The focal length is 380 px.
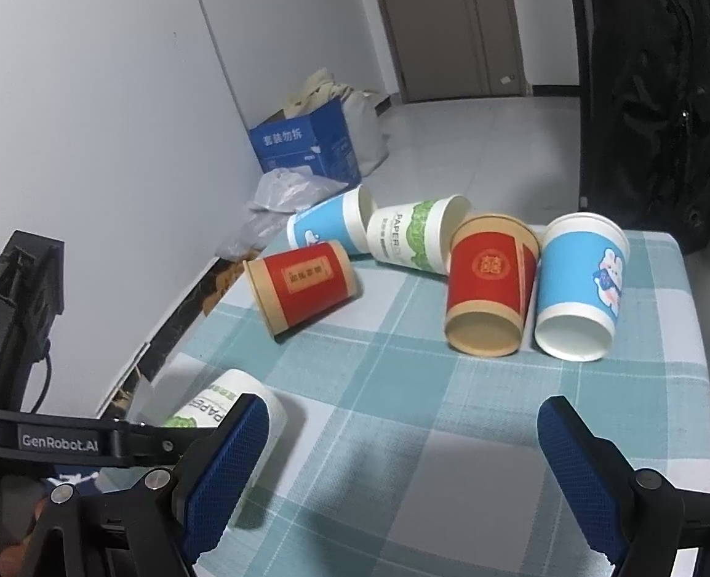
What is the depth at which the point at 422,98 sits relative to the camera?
2.29 meters

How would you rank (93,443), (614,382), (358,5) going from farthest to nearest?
(358,5)
(614,382)
(93,443)

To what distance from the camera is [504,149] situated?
1.42 m

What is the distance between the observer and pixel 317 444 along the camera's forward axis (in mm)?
231

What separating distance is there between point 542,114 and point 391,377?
1956mm

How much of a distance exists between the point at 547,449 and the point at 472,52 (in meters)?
2.45

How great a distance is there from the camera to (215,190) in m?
1.19

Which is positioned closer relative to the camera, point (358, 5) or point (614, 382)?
point (614, 382)

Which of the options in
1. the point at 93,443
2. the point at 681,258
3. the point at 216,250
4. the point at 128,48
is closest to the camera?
the point at 93,443

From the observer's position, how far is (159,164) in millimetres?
985

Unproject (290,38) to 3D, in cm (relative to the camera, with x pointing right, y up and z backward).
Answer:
(-32.2, 110.9, -141.9)

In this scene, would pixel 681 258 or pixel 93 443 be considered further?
pixel 681 258

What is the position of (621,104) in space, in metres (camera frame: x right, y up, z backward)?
(0.280, 0.203, -0.300)

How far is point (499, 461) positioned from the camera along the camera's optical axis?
0.18 m

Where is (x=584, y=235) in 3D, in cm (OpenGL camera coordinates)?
(14.5, 3.5, -20.9)

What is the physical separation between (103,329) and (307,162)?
86.1 centimetres

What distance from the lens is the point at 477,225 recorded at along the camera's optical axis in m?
0.25

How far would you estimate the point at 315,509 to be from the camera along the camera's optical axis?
0.640ft

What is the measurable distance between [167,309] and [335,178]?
0.73 m

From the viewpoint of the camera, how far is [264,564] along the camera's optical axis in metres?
0.17

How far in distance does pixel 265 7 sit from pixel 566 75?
1717 mm

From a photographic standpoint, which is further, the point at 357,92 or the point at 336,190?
the point at 357,92

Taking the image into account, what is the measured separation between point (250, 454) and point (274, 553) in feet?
0.44
